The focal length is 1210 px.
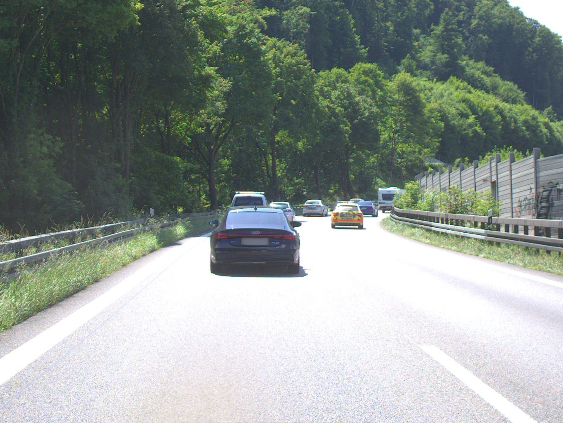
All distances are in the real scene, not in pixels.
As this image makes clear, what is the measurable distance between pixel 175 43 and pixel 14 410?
49964mm

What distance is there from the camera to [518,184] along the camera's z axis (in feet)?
145

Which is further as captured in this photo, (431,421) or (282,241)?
(282,241)

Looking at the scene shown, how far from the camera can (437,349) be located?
12.4 metres

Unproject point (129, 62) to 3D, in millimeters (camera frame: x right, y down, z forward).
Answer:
(-7462, -7259, 59147)

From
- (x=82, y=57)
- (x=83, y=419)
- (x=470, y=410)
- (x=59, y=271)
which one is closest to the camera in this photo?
(x=83, y=419)

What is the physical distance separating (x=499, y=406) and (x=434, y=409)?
1.64ft

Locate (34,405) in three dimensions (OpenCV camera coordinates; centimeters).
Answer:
(-183, 142, 890)

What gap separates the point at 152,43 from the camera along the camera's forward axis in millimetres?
59931

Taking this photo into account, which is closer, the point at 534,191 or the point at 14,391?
the point at 14,391

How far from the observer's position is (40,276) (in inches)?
629

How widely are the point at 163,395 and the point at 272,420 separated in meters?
1.17

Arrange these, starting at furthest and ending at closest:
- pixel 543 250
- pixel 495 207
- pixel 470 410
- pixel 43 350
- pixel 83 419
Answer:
pixel 495 207
pixel 543 250
pixel 43 350
pixel 470 410
pixel 83 419

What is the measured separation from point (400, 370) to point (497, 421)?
256cm

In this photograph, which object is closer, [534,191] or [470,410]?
[470,410]

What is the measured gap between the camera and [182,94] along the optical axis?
72.1 m

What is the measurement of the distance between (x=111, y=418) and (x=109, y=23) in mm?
39766

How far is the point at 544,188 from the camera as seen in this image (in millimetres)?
39799

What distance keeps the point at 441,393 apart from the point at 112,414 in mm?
2658

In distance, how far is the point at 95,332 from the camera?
13649 mm

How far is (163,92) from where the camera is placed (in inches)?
2893

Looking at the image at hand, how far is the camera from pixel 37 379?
10.2 meters

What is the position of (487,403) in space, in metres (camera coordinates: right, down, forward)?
(1.56, 1.45, 9.17)
